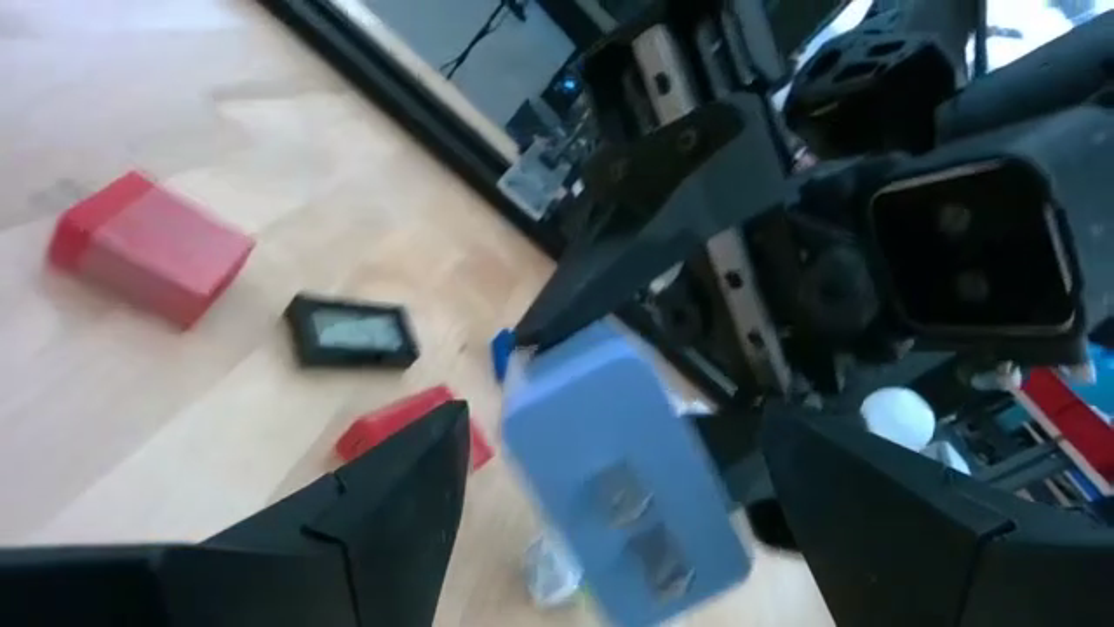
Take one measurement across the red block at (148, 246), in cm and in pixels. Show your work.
Actual size ≈ 5.1 cm
Edge pixels: (121, 298), (177, 193)
Apparent size = √((177 - 121)² + (298 - 193)²) = 119 px
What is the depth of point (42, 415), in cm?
18.6
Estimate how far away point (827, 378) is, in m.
0.167
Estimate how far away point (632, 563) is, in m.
0.095
